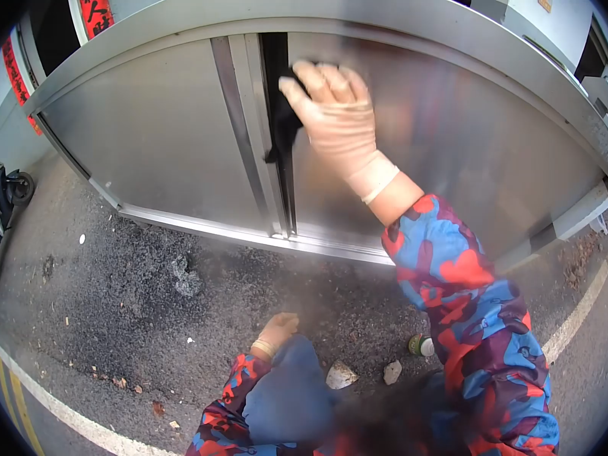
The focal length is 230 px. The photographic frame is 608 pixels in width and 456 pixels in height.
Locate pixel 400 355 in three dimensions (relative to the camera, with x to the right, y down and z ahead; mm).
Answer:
(329, 443, 663)

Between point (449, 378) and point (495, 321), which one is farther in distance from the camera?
point (449, 378)

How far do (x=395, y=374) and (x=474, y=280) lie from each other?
1.929 ft

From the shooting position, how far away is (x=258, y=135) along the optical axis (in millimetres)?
311

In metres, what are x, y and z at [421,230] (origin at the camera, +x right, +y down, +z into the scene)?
(0.131, 0.003, 0.236)

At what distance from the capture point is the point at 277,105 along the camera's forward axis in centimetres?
26.5

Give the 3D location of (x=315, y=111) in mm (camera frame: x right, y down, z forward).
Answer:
(11, -120, 217)

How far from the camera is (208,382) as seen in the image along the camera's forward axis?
2.071ft

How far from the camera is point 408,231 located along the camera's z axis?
0.783 feet

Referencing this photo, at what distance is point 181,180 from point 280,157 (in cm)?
77.3

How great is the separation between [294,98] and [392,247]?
20.0 centimetres

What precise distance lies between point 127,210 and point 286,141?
0.754 m

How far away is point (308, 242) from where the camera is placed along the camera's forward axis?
25.50 inches

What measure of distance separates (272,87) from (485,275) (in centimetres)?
33.8

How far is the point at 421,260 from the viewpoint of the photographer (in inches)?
9.33

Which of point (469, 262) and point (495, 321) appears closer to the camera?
point (495, 321)

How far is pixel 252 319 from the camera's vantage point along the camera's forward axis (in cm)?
72.9

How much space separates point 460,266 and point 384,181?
0.434 feet

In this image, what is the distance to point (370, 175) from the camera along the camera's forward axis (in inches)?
10.14

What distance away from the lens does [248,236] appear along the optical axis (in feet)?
2.164
